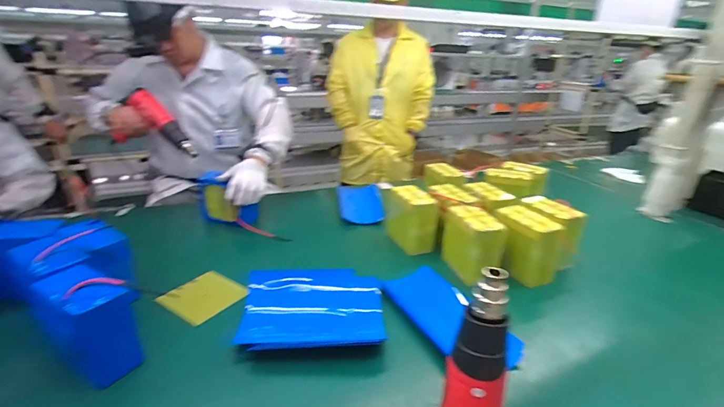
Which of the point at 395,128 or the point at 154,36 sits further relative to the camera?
the point at 395,128

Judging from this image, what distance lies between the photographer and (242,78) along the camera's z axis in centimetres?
126.7

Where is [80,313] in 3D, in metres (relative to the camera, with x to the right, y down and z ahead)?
(-0.404, 0.158, 0.535)

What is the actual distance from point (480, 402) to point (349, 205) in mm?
808

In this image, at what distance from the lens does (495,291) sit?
0.411 m

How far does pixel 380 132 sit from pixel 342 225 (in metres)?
0.803

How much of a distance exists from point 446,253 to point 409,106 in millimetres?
1027

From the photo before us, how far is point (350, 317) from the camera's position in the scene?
0.715m

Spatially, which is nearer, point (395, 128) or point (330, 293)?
point (330, 293)

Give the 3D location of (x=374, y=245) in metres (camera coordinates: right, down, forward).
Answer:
(0.034, 0.114, 1.012)

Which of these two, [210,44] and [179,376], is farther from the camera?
[210,44]

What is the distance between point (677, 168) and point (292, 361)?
1.270 meters

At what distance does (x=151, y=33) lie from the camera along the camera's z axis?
0.997 meters

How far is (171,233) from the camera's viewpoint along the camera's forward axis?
37.42 inches

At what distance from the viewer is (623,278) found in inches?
35.94

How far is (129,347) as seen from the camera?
0.624 meters

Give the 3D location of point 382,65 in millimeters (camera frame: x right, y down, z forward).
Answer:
(92, -631, 1701)

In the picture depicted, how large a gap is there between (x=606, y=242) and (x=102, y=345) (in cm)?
123.6

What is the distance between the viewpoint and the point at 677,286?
2.973 ft

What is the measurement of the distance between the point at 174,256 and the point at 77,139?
65.19 inches

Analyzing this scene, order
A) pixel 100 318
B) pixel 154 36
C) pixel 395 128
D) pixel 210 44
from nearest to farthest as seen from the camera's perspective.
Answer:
pixel 100 318 → pixel 154 36 → pixel 210 44 → pixel 395 128

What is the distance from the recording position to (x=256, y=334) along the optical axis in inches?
26.48

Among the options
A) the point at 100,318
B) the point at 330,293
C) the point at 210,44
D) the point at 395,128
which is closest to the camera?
the point at 100,318
